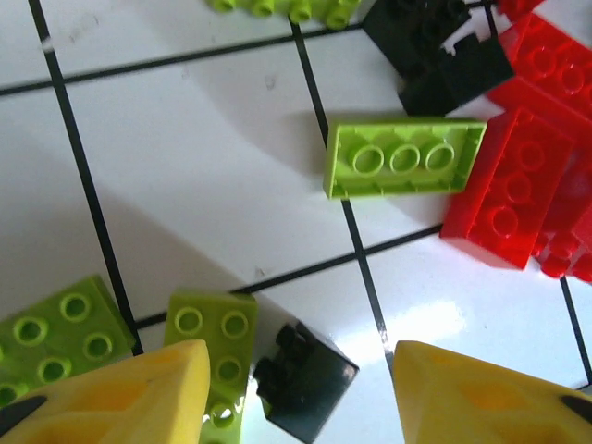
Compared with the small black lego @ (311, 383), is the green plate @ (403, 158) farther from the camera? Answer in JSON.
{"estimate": true}
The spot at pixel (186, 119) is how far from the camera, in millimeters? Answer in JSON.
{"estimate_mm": 150}
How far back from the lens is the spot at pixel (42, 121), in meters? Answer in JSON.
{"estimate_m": 0.139}
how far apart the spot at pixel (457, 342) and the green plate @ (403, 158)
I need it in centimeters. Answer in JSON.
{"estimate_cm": 9.0}
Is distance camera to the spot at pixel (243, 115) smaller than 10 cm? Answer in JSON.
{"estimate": false}
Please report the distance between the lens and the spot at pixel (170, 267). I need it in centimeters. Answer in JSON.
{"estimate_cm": 14.7}
